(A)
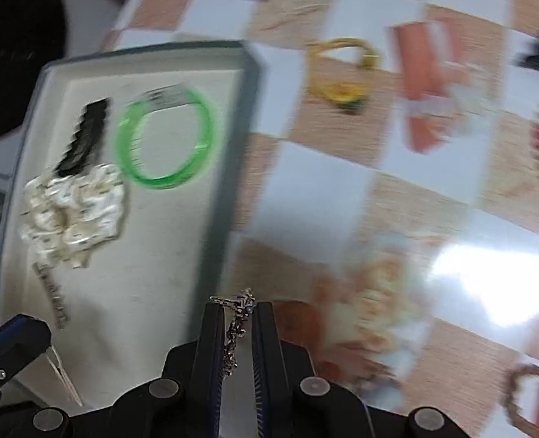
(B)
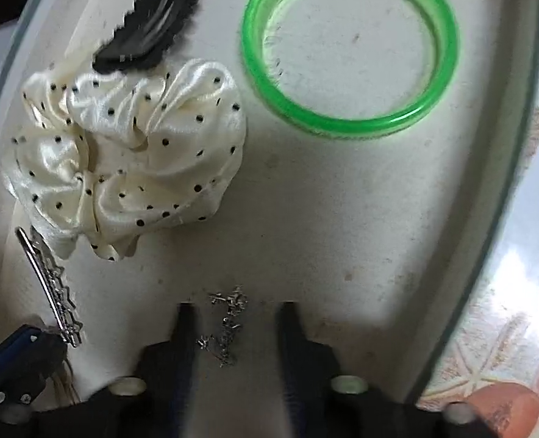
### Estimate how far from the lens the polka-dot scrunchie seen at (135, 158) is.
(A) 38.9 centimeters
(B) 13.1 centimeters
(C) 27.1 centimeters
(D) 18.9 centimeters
B

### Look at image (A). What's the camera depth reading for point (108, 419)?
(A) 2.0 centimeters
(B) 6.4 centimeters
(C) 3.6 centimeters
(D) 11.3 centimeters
B

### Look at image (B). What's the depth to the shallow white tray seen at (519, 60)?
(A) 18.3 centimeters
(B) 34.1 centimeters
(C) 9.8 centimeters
C

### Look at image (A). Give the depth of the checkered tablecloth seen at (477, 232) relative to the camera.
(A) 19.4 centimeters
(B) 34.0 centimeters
A

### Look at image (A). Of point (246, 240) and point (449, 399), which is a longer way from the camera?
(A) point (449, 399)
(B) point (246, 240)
B

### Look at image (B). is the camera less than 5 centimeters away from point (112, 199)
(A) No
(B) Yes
A

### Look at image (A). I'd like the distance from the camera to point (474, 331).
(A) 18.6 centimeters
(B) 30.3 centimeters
A

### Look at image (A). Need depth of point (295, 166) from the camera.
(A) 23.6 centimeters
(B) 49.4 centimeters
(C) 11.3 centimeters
A

